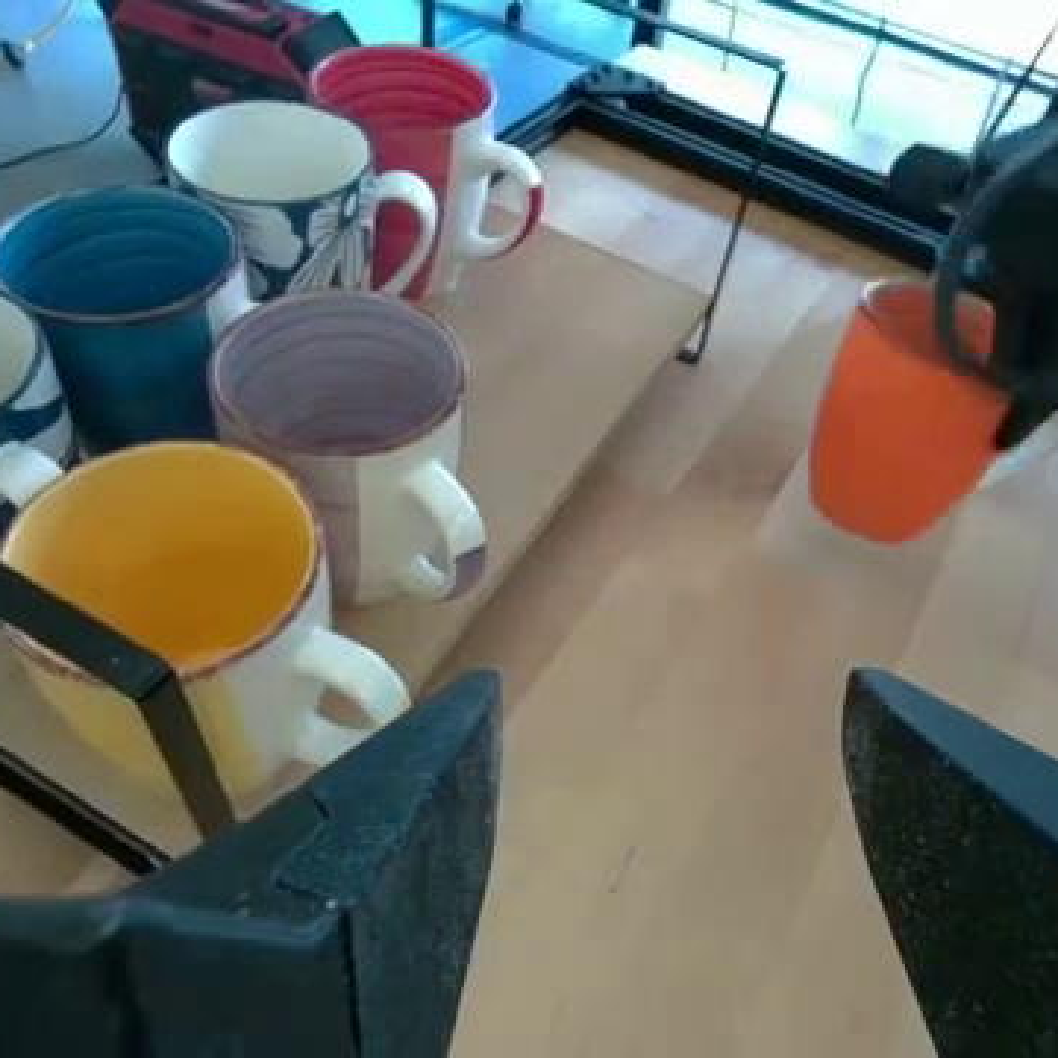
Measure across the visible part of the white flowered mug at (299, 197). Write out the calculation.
True size ≈ 9.5 cm
Opposite edges: (206, 201), (432, 192)
Apparent size = √((432 − 206)² + (201 − 192)²) = 226 px
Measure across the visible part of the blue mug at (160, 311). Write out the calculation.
True size ≈ 7.1 cm
Opposite edges: (41, 328), (248, 299)
Apparent size = √((248 − 41)² + (328 − 299)²) = 209 px
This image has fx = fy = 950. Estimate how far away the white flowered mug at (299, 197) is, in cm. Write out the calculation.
Depth = focal length × true size / apparent size = 950 × 9.5 / 226 = 39.9 cm
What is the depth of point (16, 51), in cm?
236.1
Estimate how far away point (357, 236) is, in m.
0.410
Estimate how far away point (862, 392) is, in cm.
42.1
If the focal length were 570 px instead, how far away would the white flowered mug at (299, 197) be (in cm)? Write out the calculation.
Depth = focal length × true size / apparent size = 570 × 9.5 / 226 = 24.0 cm
